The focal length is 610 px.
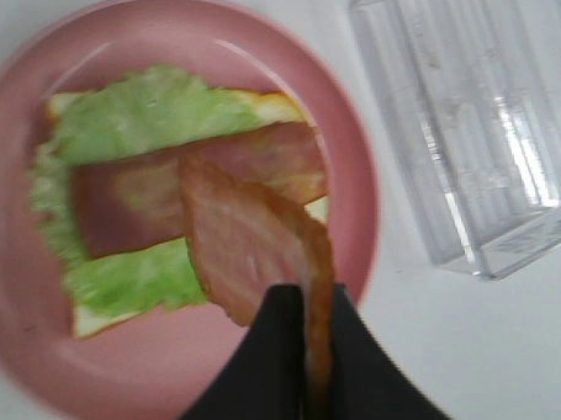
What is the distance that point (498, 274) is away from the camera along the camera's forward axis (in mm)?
336

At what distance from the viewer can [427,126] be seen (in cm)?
33.4

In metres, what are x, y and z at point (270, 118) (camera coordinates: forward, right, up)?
(0.315, -0.005, 0.048)

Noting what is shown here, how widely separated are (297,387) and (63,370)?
0.219m

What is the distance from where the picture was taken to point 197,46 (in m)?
0.319

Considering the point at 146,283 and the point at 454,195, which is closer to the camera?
the point at 146,283

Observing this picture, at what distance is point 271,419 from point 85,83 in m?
0.258

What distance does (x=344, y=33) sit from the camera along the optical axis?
0.369 meters

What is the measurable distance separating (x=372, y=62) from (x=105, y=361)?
0.229 m

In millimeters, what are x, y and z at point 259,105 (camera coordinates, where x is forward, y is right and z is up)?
(314, -11, 55)

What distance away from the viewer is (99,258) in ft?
0.890

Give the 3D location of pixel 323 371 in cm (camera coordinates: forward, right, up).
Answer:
(8.9, 0.6, -2.3)

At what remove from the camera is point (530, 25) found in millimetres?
429

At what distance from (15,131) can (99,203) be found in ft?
0.183

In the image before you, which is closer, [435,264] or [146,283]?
[146,283]

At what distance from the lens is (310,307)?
0.107 meters

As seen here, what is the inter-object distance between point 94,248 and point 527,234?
0.267 meters

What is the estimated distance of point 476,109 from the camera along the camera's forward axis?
0.404 m

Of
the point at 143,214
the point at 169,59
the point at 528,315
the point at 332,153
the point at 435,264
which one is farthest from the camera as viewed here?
the point at 528,315

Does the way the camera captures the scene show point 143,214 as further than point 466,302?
No

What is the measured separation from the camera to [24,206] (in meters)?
0.285

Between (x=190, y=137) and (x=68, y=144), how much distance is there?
0.054 m

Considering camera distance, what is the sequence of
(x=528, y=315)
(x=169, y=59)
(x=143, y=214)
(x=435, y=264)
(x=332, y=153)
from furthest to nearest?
1. (x=528, y=315)
2. (x=435, y=264)
3. (x=332, y=153)
4. (x=169, y=59)
5. (x=143, y=214)
